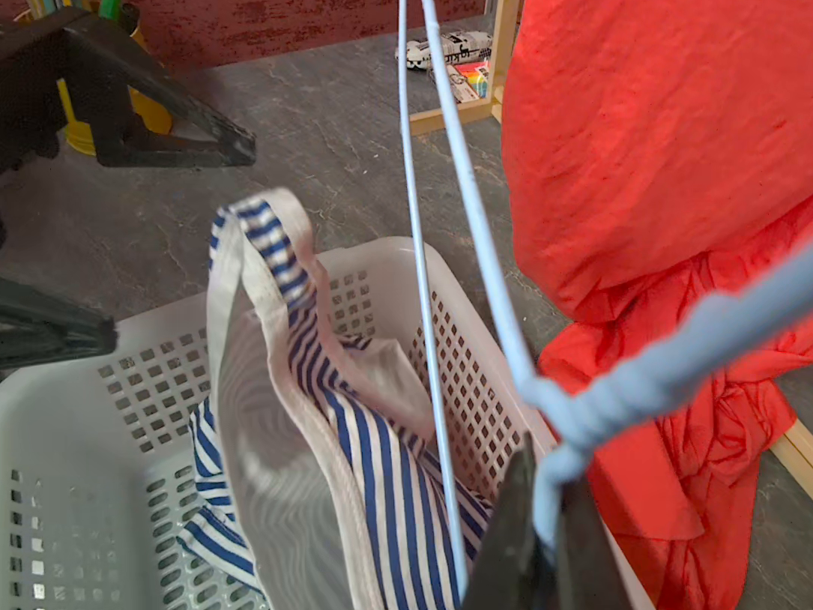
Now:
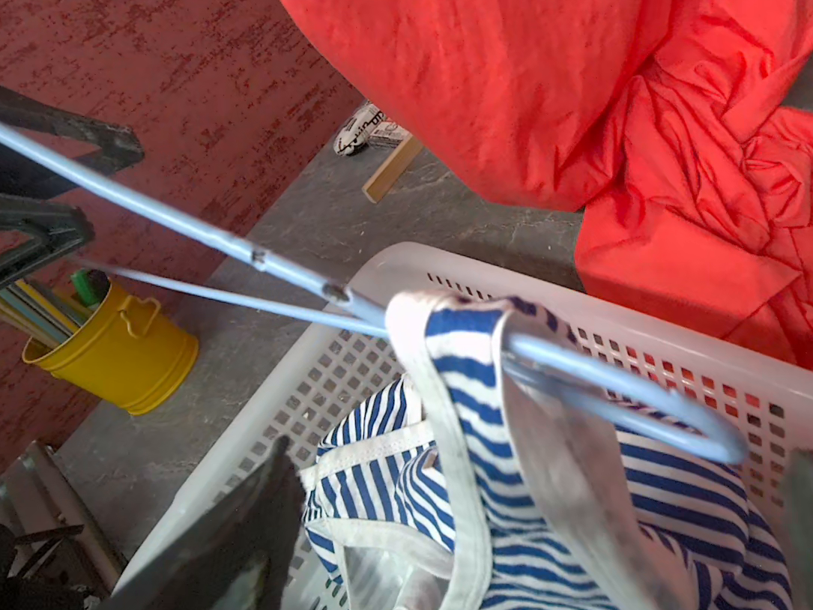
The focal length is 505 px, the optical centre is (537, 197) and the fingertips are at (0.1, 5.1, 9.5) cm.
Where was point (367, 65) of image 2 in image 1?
[531, 139]
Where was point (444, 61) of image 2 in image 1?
[585, 178]
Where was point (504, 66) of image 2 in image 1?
[621, 213]
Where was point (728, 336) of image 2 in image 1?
[620, 536]
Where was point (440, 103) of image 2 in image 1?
[555, 200]
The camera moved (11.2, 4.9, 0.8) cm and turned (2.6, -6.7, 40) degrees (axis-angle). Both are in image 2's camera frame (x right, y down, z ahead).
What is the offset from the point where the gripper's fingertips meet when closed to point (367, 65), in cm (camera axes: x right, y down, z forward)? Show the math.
In image 1: (531, 139)
Lens distortion: small
With the camera's turn undone = (531, 139) rotated by (-2.6, 6.7, -40) degrees = (557, 158)
Parallax in x = 557 - 367 = 190 px
Pixels from centre = 557 - 537 = 20 px
Depth = (focal length * move right - pixels from centre * move ahead) / parallax = (505 * 11.2 - 20 * 0.8) / 190 = (5656 - 16) / 190 = 5640 / 190 = 29.7 cm
Right of the camera: about -10.0 cm
Down from the camera: about -7.2 cm
Offset = (right, down, depth) - fingertips = (-10.0, -7.2, 29.7) - (0.1, 5.1, 9.5) = (-10.1, -12.3, 20.2) cm
Would closing now pinch that exact spot? no
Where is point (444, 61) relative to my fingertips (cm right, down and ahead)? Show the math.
In image 1: (585, 178)
Lens distortion: small
With the camera's turn undone = (585, 178) rotated by (-2.6, 6.7, -40) degrees = (624, 152)
Parallax in x = 624 - 444 = 180 px
Pixels from centre = 624 - 537 = 87 px
Depth = (focal length * move right - pixels from centre * move ahead) / parallax = (505 * 11.2 - 87 * 0.8) / 180 = (5656 - 69.6) / 180 = 5586.4 / 180 = 31.0 cm
Right of the camera: about -5.7 cm
Down from the camera: about -7.8 cm
Offset = (right, down, depth) - fingertips = (-5.7, -7.8, 31.0) - (0.1, 5.1, 9.5) = (-5.8, -12.9, 21.5) cm
Would closing now pinch that exact spot? no
